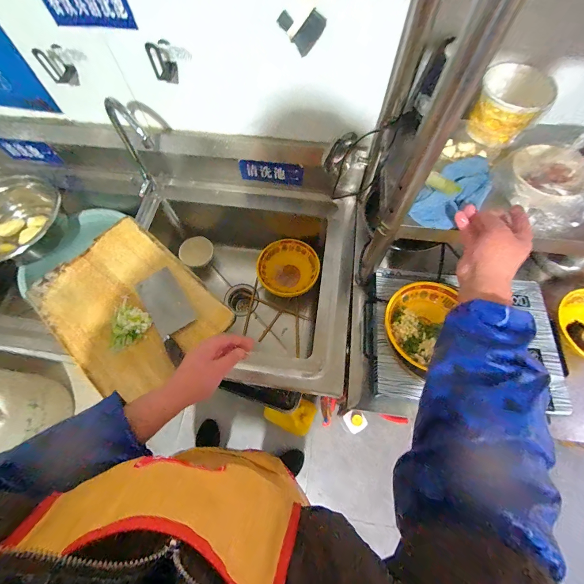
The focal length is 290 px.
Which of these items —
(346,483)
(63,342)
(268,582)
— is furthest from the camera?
(346,483)

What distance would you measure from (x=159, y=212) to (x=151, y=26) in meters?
0.440

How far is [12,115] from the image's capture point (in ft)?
2.664

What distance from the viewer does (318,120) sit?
82.1cm

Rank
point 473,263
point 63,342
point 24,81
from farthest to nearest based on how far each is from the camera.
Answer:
point 24,81
point 63,342
point 473,263

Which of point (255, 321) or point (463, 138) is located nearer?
point (463, 138)

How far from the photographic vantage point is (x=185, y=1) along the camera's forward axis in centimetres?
57.7

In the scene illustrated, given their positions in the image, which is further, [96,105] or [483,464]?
[96,105]

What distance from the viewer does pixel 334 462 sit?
1.199 meters

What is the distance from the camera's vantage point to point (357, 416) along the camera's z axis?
1085 mm

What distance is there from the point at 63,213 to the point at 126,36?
55.9 centimetres

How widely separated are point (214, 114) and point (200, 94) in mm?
57

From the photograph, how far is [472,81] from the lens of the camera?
28.4cm

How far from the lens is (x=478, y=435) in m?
0.261

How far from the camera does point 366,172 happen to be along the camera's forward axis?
0.748 meters

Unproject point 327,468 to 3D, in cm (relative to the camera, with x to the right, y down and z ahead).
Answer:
(14.9, 73.7, 119.8)

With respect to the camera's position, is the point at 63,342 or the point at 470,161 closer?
the point at 470,161

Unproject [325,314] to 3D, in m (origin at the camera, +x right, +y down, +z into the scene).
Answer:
(0.082, 0.054, 0.696)

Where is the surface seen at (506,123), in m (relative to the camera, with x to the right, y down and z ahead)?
(0.378, -0.298, 0.505)

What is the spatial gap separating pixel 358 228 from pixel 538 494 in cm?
62.5

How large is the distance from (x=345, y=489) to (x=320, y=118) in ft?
4.350

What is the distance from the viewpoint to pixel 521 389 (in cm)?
27.1

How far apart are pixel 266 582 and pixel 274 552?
0.021m
